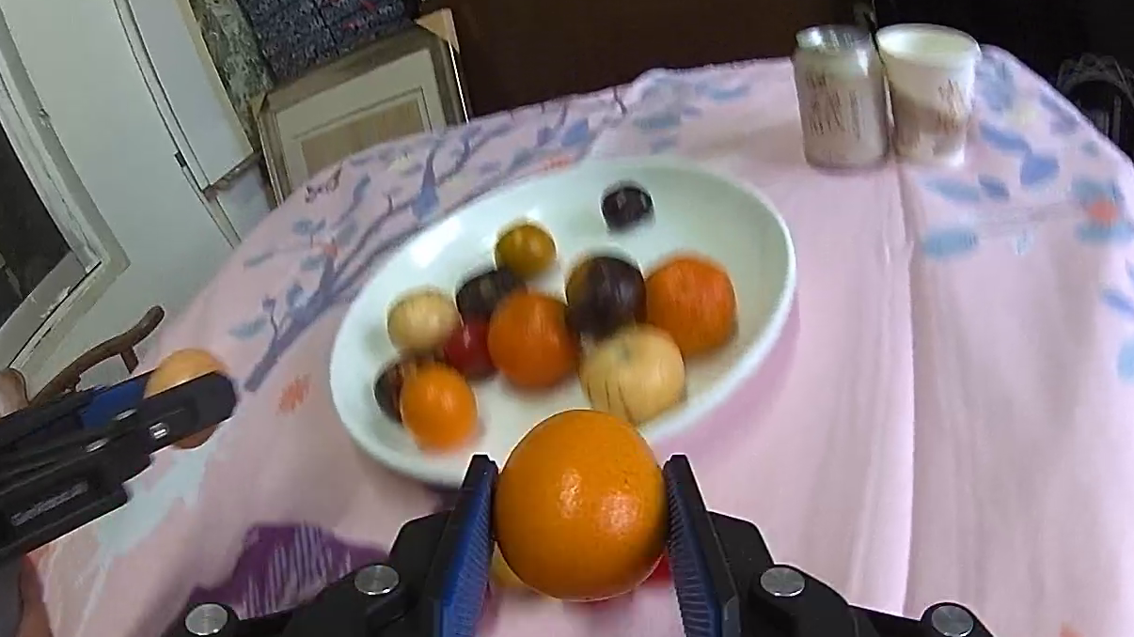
As the camera sees it, on which side, right or left, is the pale yellow fruit @ <633, 379> free to be touched without a sideways swipe also catching the paper cup?
left
If the image were flipped horizontally, which would be further left, the orange @ <580, 501> or the paper cup?
the paper cup
If a second camera were placed far out along the first camera's view direction, facing back at it, which object would it see as more distant, the orange @ <580, 501> or the pale yellow fruit @ <633, 379>?
the orange
If a scanner read this picture from top to bottom, which of the paper cup or the pale yellow fruit @ <633, 379> would get scanned last?
the pale yellow fruit
